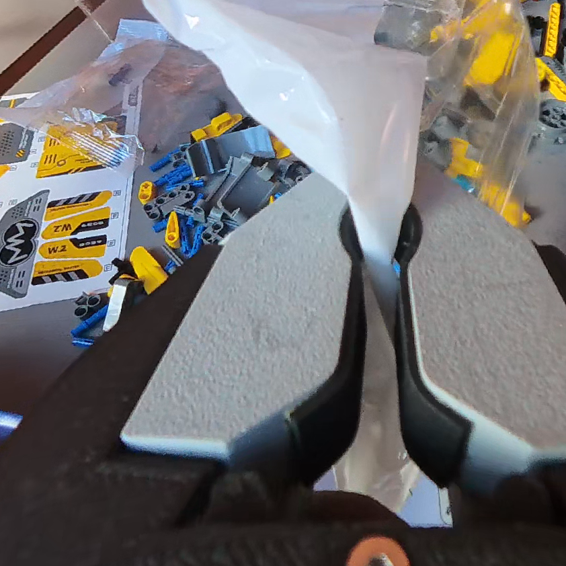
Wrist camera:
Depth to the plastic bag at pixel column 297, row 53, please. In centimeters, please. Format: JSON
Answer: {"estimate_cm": 9.4}
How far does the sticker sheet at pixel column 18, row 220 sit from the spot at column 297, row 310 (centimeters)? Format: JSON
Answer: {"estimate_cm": 33.8}
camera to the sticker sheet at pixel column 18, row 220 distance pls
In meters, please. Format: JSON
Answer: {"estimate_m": 0.377}
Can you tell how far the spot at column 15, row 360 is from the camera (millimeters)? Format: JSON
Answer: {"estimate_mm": 328}
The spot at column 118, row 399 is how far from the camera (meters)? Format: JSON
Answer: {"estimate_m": 0.078}
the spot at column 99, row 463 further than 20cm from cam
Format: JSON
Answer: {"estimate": false}
